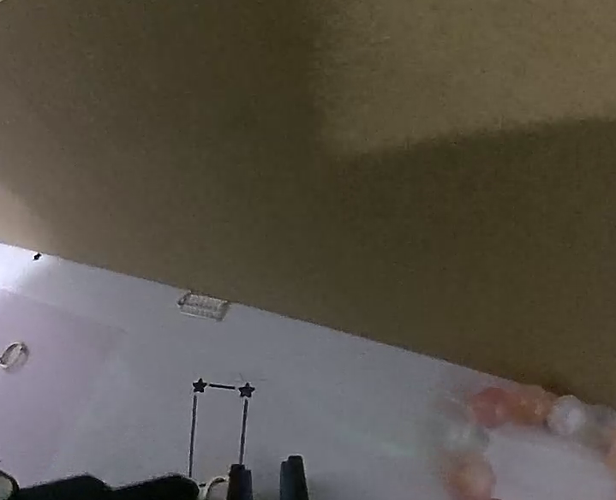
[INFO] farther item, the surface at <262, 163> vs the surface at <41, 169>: The surface at <41, 169>
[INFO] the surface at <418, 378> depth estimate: 13 cm
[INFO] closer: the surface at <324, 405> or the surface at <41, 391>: The surface at <324, 405>
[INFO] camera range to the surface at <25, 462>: 15 cm
